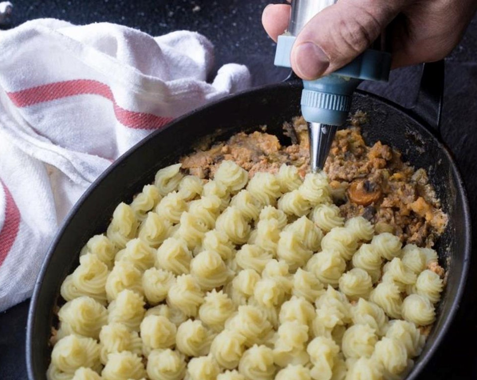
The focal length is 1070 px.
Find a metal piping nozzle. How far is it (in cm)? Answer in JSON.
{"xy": [320, 144], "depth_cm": 66.2}
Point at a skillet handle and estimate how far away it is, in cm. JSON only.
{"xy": [431, 96], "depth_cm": 67.8}
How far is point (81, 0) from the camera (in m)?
0.926
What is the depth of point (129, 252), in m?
0.654
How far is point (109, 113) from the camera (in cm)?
78.3
